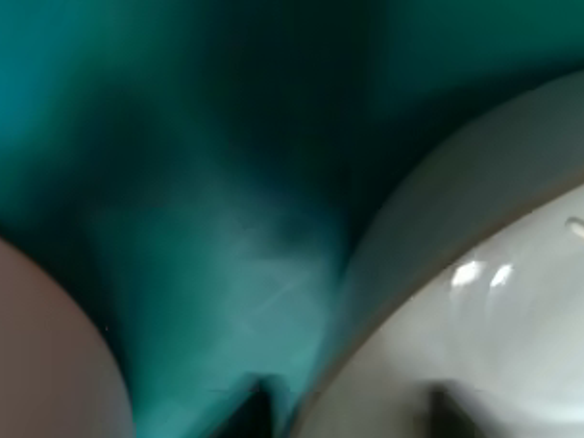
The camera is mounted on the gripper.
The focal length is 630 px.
Question: Camera-to-spot at x=406, y=116 range? Answer in centimetres. Roughly is fine. Answer in JSON.
Answer: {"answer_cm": 10}

Question: distance from camera to the spot at x=216, y=289? Answer in centimetres. Roughly is fine. Answer in JSON.
Answer: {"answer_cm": 12}

Question: Need depth of the spot at x=273, y=106 from the camera. Answer in centimetres. Roughly is fine. Answer in JSON.
Answer: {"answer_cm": 10}

Question: the spot at x=559, y=402 vs the spot at x=316, y=133, which is further away
Answer in JSON.
Answer: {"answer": "spot at x=559, y=402"}

Question: I want to know how far the spot at x=283, y=121 is from the camera. Answer in centimetres. Roughly is fine. Answer in JSON.
Answer: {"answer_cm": 10}

Question: What's the z-distance of the spot at x=204, y=266 from the camera? Answer in centimetres. Roughly is fine. Answer in JSON.
Answer: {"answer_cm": 12}

